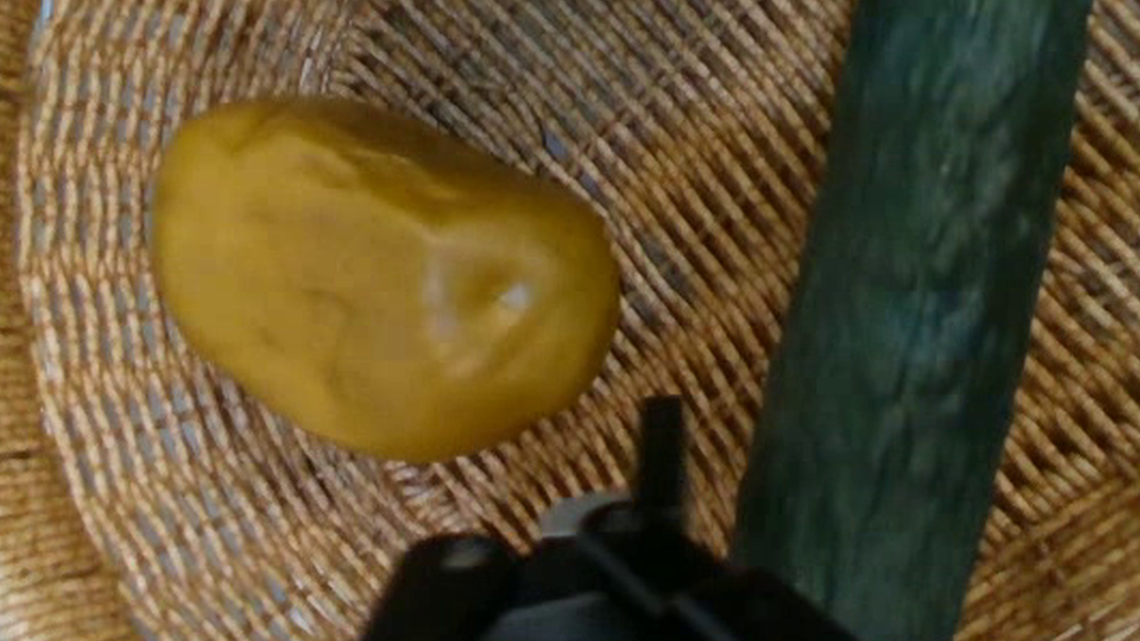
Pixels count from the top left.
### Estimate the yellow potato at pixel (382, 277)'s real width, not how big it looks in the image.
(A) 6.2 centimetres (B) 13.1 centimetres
A

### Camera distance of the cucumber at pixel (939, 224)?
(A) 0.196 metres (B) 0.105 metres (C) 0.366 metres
A

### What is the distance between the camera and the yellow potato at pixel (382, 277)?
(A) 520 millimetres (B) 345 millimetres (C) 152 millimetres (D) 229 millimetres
D

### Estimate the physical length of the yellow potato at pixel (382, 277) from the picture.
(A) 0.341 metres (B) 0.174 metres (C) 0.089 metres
C

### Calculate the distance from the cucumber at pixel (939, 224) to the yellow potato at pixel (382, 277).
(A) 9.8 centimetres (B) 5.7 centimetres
A

